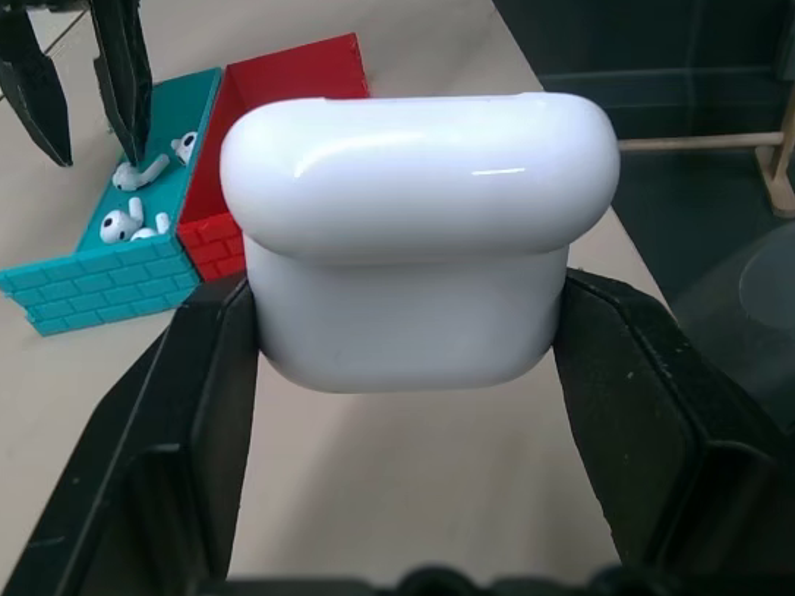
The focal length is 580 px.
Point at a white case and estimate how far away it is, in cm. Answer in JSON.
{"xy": [419, 248], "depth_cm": 7.3}
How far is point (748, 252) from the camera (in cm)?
28.1
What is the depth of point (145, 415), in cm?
6.3
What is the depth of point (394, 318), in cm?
8.7
